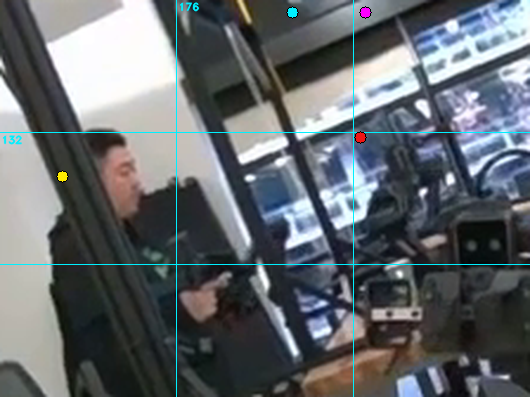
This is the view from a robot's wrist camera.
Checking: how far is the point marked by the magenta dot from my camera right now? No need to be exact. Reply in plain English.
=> Along the camera's viewing axis, the point marked by the magenta dot is 4.5 m out.
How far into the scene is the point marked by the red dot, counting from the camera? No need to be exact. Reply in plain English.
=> From the look of it, the point marked by the red dot is 4.5 m from the camera.
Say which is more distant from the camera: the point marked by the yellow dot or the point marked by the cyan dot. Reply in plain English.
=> Of the two, the point marked by the yellow dot and the point marked by the cyan dot, the farther is the point marked by the cyan dot.
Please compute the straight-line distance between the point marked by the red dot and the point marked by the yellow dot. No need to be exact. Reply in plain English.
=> A straight line from the point marked by the red dot to the point marked by the yellow dot would be 3.9 m long.
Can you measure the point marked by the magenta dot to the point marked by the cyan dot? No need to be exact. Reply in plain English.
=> Taking depth into account, the point marked by the magenta dot and the point marked by the cyan dot are 0.4 m apart.
